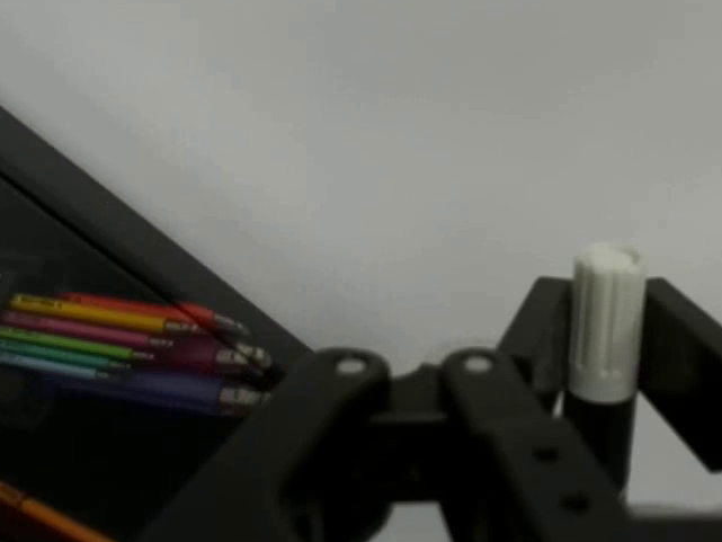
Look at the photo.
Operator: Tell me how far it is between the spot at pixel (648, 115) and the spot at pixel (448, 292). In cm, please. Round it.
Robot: 9
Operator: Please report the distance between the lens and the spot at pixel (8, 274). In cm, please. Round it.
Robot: 23
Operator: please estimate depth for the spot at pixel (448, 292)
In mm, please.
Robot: 272
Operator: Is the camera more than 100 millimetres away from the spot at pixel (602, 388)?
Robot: yes
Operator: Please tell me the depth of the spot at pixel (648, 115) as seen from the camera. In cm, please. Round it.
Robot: 25
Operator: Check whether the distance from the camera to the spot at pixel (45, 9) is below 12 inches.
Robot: yes
